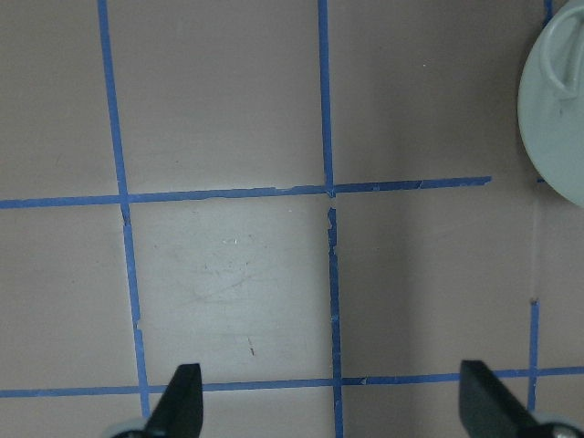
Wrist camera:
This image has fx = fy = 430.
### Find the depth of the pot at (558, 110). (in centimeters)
44.1cm

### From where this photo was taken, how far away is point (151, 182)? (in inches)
19.2in

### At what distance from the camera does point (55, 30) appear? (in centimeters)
45.3cm

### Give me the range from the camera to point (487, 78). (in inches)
18.2in

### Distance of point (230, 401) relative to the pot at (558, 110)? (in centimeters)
50.6cm

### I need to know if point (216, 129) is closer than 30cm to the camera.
no

